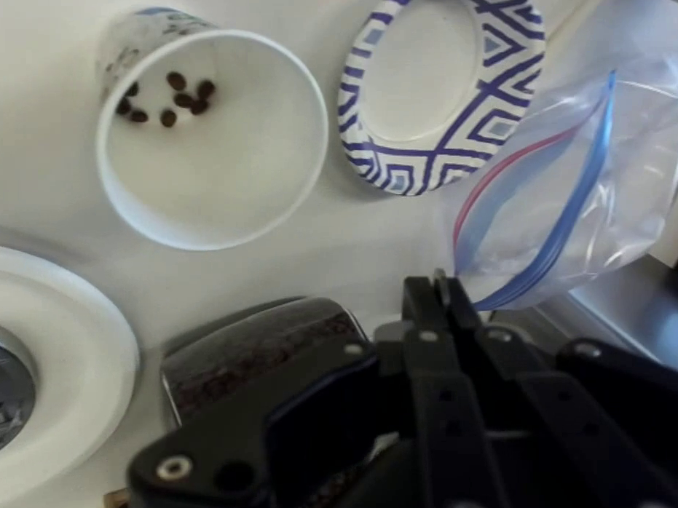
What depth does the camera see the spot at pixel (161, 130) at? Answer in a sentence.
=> From the lens, the spot at pixel (161, 130) is about 30.0 cm away.
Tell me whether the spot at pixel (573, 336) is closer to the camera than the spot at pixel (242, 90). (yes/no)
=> No.
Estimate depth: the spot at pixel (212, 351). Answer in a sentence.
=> From the viewpoint of this photo, the spot at pixel (212, 351) is 34.6 cm away.
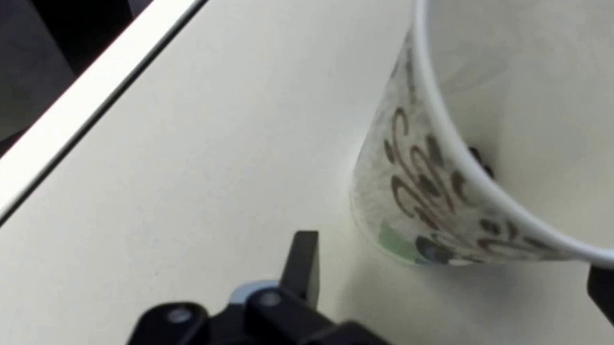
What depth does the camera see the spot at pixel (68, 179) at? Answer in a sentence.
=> From the lens, the spot at pixel (68, 179) is about 19.5 cm away.
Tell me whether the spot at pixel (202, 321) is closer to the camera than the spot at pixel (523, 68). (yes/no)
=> Yes.
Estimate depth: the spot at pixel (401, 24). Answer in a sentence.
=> From the viewpoint of this photo, the spot at pixel (401, 24) is 23.6 cm away.
